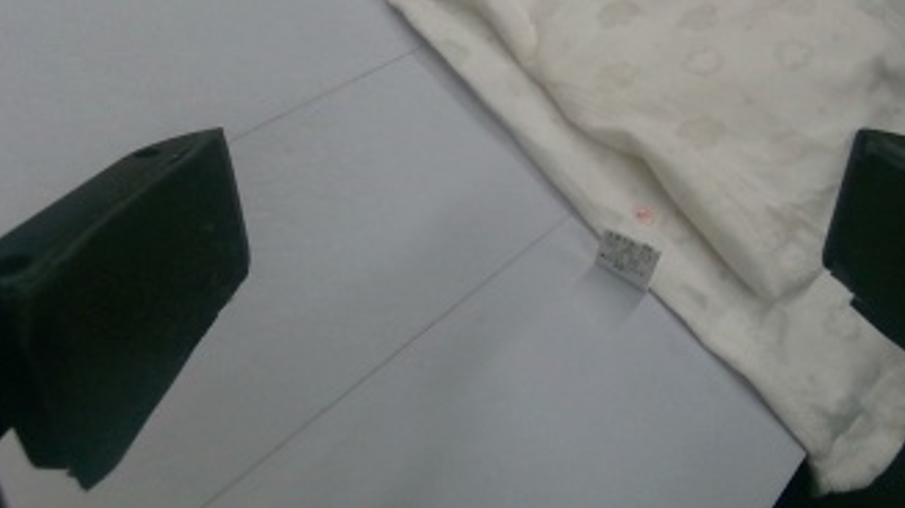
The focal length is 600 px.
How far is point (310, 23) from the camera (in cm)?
23.7
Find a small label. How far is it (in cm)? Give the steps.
Pixel: (627, 258)
Edges: (599, 249), (653, 271)
Apparent size = √((653 - 599)² + (271 - 249)²) = 58 px
Real size ≈ 1.9 cm
Distance from the camera = focal length × real size / apparent size = 600 × 1.9 / 58 = 19.7 cm
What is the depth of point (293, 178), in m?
0.201
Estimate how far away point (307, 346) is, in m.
0.173
